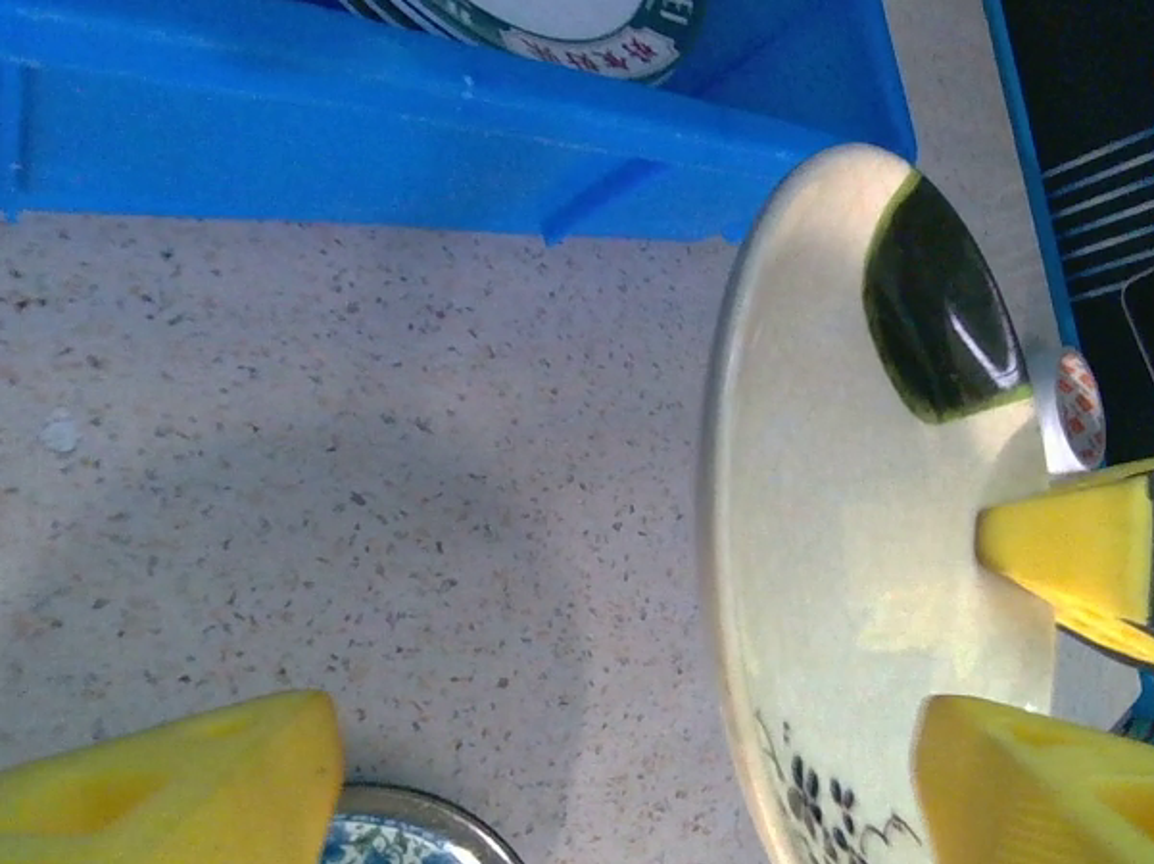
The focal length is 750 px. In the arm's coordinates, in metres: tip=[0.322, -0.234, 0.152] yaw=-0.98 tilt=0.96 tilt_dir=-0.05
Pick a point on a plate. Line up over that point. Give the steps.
Plate: pixel (865, 576)
Spot straight below the gripper: (285, 685)
Offset right in the image ≈ 0.088 m
Offset up in the image ≈ 0.027 m
Image right, in the arm's axes = (cos(yaw), sin(yaw)) = (cos(-0.98), sin(-0.98)) = (0.557, -0.830)
Image up, in the arm's axes = (-sin(yaw), cos(yaw)) = (0.830, 0.557)
Move = offset right × image right + offset up × image up = 0.088 × (0.557, -0.830) + 0.027 × (0.830, 0.557) = (0.071, -0.058) m
Target = tip + move = (0.322, -0.234) + (0.071, -0.058) = (0.393, -0.292) m
Length of the move = √(0.071² + (-0.058)²) = 0.092 m
Lined up already (within 0.02 m)? 0.092 ≥ 0.02, so no
